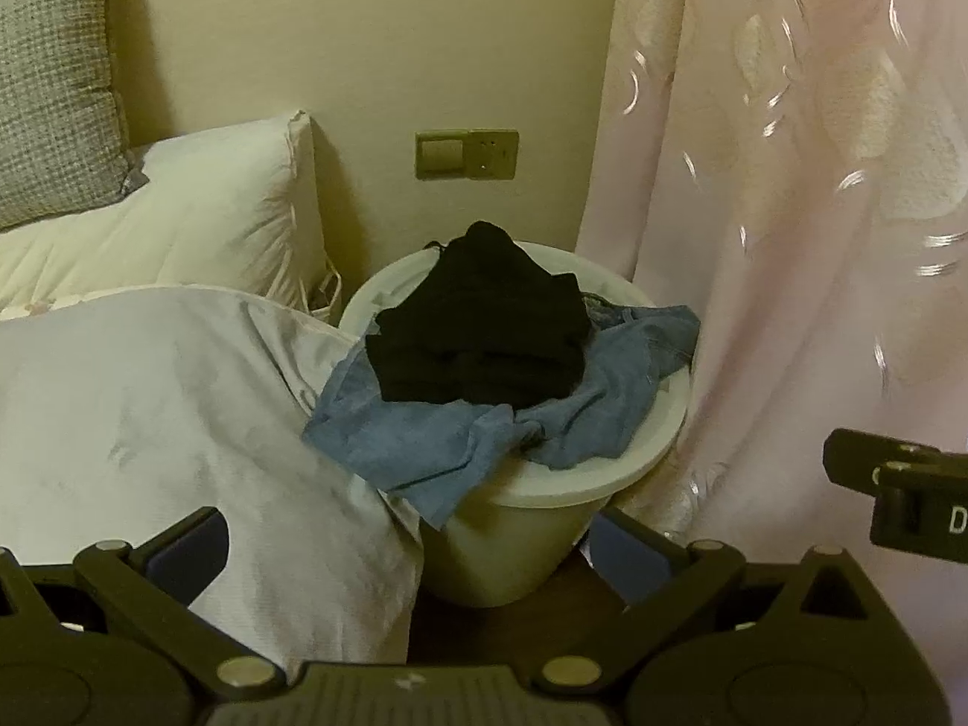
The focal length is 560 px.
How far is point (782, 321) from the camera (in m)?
0.434
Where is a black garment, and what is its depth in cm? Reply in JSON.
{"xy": [492, 328], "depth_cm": 53.6}
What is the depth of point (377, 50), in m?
0.566
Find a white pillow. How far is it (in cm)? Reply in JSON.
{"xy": [227, 211], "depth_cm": 53.5}
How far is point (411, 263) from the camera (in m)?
0.702
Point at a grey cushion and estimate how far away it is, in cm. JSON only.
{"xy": [8, 116], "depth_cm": 39.8}
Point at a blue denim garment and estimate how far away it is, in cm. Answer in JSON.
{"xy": [421, 453], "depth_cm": 45.1}
